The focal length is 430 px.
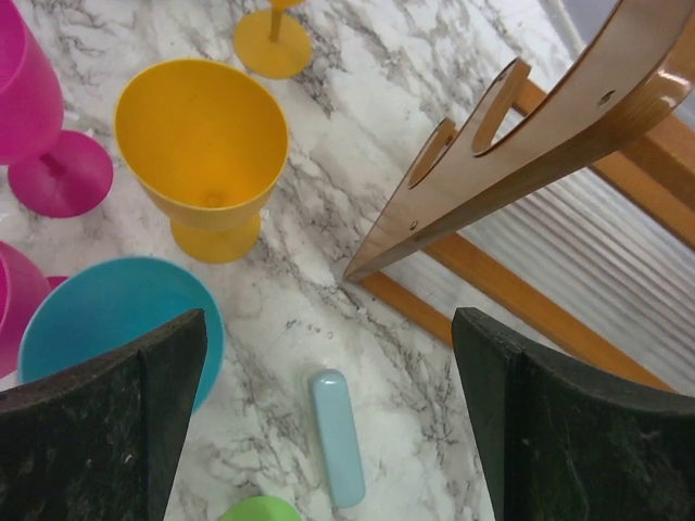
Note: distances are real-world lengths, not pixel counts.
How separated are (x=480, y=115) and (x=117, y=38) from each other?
0.327 m

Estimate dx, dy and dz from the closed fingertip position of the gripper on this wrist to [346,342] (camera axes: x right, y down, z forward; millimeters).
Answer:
(4, 53, 232)

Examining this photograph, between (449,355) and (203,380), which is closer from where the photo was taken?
(203,380)

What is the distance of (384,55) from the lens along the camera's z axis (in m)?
0.447

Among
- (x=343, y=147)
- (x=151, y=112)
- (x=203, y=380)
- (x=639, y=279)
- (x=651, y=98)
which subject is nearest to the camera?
(x=651, y=98)

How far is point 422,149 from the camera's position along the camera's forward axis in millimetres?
427

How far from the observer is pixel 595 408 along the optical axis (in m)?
0.066

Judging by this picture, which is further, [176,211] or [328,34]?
[328,34]

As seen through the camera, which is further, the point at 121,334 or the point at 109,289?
the point at 121,334

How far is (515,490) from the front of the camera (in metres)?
0.097

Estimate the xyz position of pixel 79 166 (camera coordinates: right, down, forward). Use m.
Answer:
(-0.219, -0.078, 0.344)

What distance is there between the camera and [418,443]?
1.252 ft

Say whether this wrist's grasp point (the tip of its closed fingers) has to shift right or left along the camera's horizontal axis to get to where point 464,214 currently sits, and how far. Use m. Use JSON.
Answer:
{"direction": "right", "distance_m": 0.057}

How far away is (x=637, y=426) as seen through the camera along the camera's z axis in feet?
0.186

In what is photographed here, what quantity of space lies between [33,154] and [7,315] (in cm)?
11.4

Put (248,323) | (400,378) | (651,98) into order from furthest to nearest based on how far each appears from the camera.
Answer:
1. (400,378)
2. (248,323)
3. (651,98)

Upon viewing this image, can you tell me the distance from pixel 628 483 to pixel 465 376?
0.074 meters

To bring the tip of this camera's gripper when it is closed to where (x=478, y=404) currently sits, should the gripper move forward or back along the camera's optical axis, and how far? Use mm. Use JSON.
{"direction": "back", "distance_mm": 27}

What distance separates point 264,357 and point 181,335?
24.5cm

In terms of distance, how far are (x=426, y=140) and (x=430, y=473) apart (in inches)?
12.63

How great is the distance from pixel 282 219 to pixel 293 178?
0.135ft

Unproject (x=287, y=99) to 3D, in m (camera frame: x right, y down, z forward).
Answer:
(-0.060, -0.156, 0.408)

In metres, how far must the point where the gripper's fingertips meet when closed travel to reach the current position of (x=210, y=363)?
0.082

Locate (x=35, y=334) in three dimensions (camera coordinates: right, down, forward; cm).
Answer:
(-13.5, 3.1, 18.1)

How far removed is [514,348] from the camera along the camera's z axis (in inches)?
4.02

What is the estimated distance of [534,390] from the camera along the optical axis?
8.7 centimetres

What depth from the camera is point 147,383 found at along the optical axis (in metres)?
0.101
